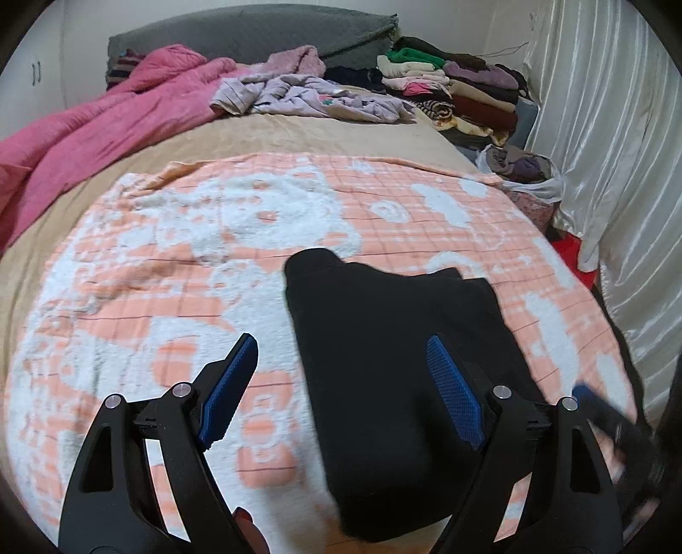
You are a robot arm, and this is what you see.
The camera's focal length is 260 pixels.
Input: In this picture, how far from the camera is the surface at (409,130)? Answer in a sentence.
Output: Looking through the camera, the surface at (409,130) is about 782 millimeters away.
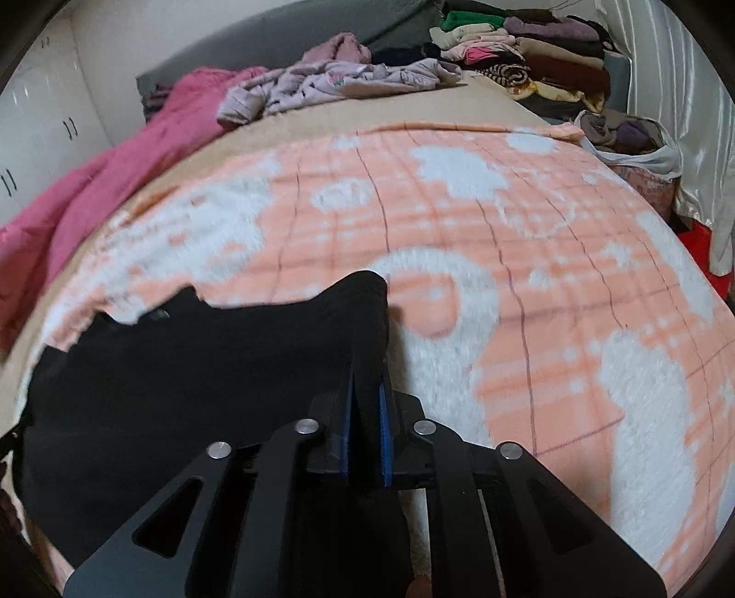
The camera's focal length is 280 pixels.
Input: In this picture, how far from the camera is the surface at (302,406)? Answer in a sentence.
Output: Looking through the camera, the surface at (302,406) is about 114 millimeters away.
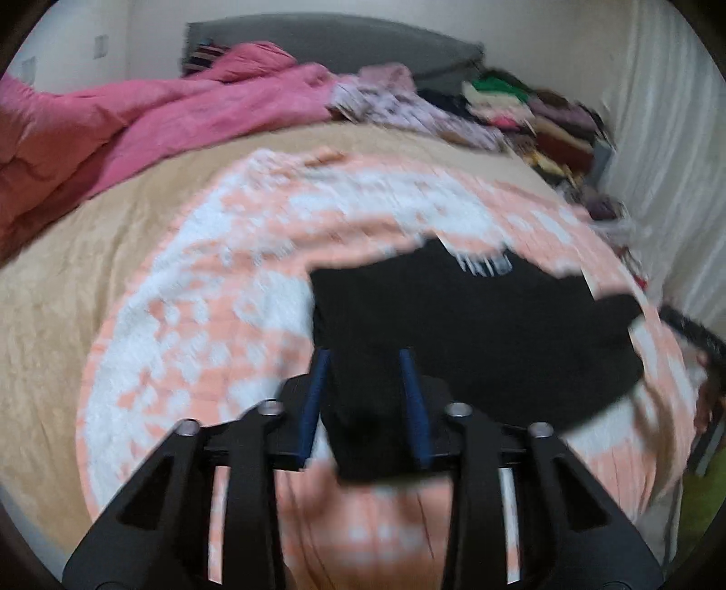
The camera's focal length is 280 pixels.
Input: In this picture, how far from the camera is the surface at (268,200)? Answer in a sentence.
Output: Looking through the camera, the surface at (268,200) is about 381 millimeters away.
